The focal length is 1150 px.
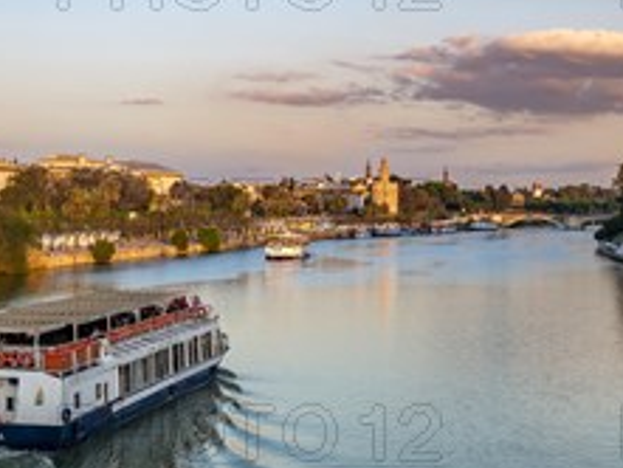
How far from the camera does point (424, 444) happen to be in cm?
3169

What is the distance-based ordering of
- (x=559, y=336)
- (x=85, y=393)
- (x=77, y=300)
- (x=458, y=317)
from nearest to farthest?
1. (x=85, y=393)
2. (x=77, y=300)
3. (x=559, y=336)
4. (x=458, y=317)

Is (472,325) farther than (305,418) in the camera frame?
Yes

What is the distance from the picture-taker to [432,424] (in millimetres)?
34650

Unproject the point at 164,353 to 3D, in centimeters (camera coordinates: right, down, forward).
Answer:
(-466, 382, 3683)

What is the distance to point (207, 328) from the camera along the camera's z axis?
136ft

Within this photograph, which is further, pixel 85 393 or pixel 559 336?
pixel 559 336

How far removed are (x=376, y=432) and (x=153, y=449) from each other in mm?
6421

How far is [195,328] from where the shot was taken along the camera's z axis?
40467mm

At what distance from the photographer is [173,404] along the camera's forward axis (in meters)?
37.4

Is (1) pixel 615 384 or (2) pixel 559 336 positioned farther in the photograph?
(2) pixel 559 336

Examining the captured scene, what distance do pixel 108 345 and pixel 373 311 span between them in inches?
1548

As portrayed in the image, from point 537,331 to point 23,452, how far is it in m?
36.8

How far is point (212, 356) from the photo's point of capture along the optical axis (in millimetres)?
41793

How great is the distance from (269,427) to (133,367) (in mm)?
4387

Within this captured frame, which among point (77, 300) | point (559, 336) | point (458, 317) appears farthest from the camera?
point (458, 317)

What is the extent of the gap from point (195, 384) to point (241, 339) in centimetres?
1529

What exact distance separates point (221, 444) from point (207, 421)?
335 cm

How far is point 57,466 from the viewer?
28.2 m

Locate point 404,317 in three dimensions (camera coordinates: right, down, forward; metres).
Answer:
(5.51, 4.92, 68.02)

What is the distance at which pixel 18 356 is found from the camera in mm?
29428

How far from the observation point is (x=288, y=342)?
179ft

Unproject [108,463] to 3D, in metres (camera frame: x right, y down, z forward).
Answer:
(-5.09, 5.78, 29.12)
